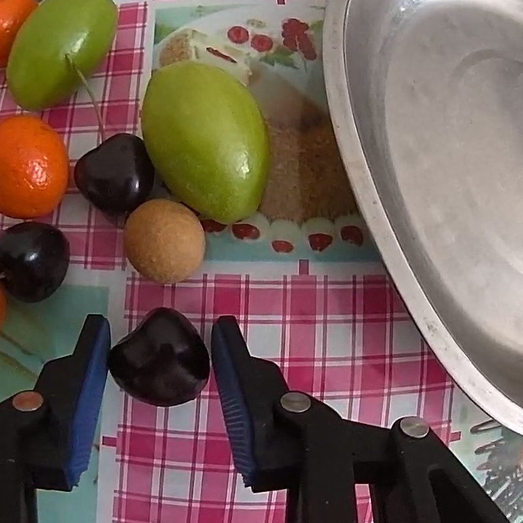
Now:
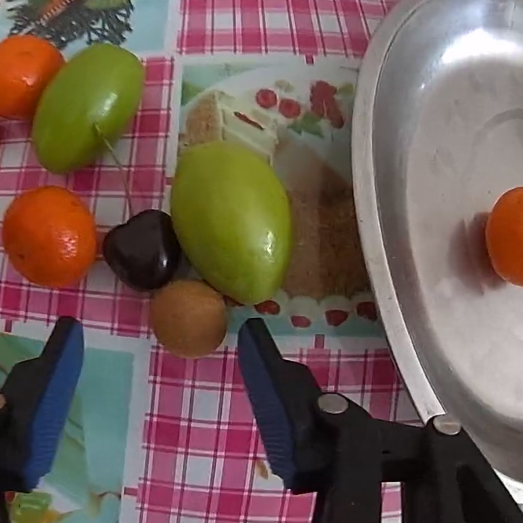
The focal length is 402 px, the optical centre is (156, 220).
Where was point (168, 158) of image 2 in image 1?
[141, 92]
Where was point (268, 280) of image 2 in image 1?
[245, 194]
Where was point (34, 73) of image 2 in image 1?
[9, 16]
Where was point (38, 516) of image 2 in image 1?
hidden
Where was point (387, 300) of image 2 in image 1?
[371, 205]
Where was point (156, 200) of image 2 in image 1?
[129, 131]
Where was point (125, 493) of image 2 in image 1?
[103, 444]
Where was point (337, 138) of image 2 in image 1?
[310, 69]
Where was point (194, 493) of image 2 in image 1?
[178, 440]
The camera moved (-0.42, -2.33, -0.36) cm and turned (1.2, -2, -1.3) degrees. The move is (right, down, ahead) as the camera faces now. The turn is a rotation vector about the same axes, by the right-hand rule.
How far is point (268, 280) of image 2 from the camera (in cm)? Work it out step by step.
Match in image 1: (245, 194)
Lens distortion: small
With the camera's turn undone = (245, 194) rotated by (-1.2, 2, 1.3) degrees = (260, 204)
Shift in y = 204 - 280 = -76 px
Pixels from centre = 204 - 220 = -16 px
Depth = (focal length * move down - pixels from centre * move ahead) / shift = (402 * (-2.33) - (-16) * (-0.36)) / (-76) = (-936.66 - 5.76) / (-76) = -942.42 / (-76) = 12.4 cm
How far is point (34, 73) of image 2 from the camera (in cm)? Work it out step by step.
Match in image 1: (9, 16)
Lens distortion: too large to triangulate
Depth ~ 15.3 cm
